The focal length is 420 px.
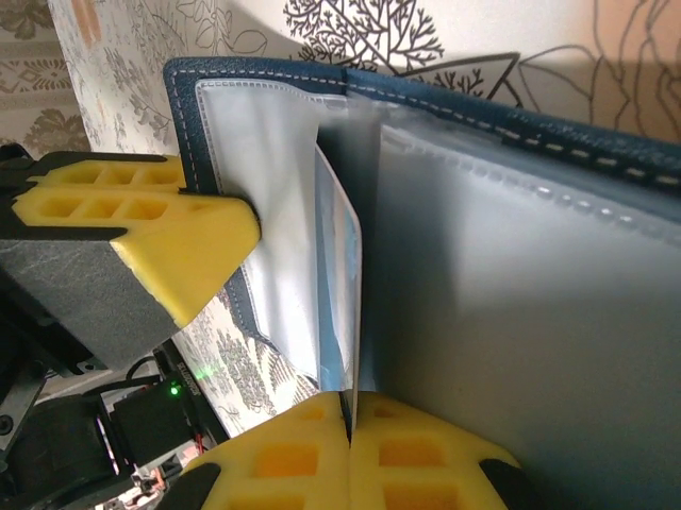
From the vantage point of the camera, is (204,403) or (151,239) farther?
(204,403)

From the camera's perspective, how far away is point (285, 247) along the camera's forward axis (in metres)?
0.12

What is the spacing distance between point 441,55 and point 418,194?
23 mm

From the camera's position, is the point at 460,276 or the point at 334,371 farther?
the point at 334,371

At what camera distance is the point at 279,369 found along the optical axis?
0.18 m

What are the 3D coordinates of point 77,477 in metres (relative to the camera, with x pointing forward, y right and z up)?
(0.306, -0.199, -0.166)

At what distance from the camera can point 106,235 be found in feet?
0.34

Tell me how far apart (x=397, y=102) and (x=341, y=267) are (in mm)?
35

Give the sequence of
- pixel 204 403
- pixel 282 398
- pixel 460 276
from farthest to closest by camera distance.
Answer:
pixel 204 403 > pixel 282 398 > pixel 460 276

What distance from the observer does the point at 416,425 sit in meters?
0.07

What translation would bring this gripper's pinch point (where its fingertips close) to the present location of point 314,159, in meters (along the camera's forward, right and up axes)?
(0.004, -0.008, 0.058)

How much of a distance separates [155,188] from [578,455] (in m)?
0.12

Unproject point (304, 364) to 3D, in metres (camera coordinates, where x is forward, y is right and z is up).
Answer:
(0.145, -0.014, -0.038)

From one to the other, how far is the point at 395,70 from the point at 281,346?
0.363 ft

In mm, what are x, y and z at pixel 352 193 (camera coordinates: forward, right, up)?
(91, 2, 13)

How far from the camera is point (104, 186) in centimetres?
12.4

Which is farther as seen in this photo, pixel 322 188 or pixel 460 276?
pixel 322 188

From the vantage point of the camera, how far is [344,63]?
3.39 inches

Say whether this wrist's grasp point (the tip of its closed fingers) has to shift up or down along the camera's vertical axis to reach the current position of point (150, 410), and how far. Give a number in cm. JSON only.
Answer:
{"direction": "down", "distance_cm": 10.1}

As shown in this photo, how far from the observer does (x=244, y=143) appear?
0.370ft

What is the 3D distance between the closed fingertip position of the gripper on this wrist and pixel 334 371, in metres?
0.02

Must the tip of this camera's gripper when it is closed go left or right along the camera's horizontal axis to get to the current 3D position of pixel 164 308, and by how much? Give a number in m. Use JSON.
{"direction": "left", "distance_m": 0.051}

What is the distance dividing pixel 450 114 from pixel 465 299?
3.1 cm

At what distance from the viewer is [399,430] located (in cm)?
7.2

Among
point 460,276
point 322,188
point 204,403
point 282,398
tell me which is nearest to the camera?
point 460,276

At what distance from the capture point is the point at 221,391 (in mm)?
296
